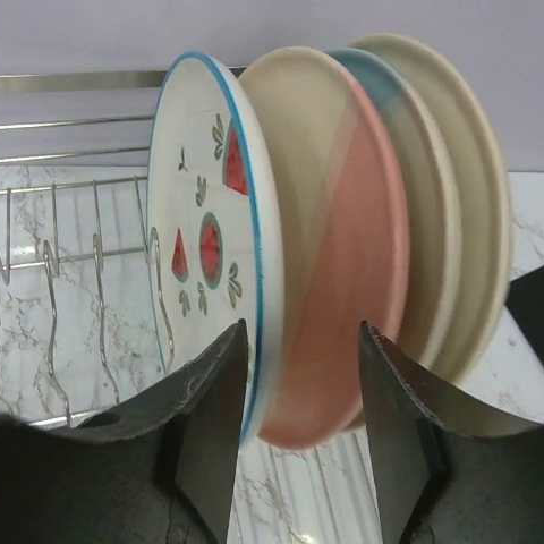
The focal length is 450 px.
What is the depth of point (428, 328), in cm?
17.7
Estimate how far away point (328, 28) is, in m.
0.273
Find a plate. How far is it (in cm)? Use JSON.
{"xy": [341, 198], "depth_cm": 19.3}
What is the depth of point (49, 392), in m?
0.303
